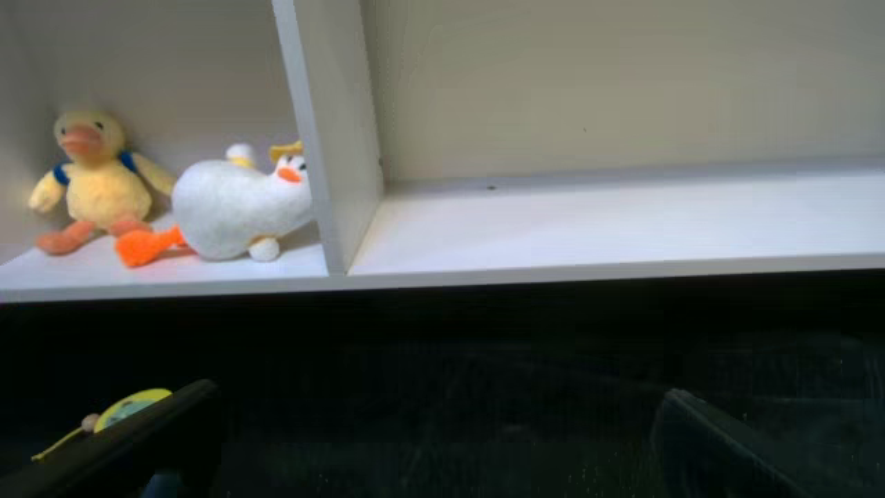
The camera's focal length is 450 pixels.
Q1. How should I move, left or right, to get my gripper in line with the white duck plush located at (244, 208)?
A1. I'd say left.

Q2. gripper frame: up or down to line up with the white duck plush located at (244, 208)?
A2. Move the gripper down.

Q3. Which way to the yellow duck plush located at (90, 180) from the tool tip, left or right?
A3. Left, judging by the image.

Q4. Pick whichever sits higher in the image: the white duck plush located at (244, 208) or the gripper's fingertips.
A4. The white duck plush located at (244, 208) is higher in the image.

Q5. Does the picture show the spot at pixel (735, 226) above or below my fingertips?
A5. In the picture, the spot at pixel (735, 226) is above the fingertips.

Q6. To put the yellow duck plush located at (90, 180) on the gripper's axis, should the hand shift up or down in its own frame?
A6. Go down.

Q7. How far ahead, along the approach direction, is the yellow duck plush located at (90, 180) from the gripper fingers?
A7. Close to 0.307 metres.

